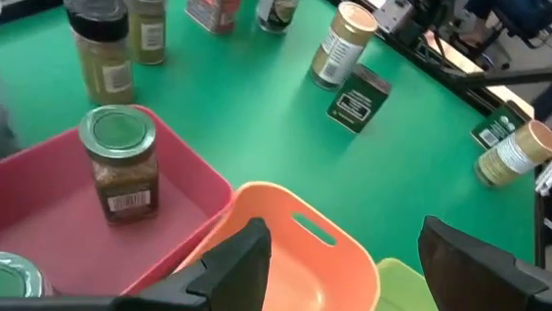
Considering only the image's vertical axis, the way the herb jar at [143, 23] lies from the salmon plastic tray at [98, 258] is up.
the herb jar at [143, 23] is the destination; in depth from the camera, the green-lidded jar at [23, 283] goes farther
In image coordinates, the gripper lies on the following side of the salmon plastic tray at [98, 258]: right.
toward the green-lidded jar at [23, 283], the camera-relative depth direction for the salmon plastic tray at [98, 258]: closer
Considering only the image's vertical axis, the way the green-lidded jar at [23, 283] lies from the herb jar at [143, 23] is down.
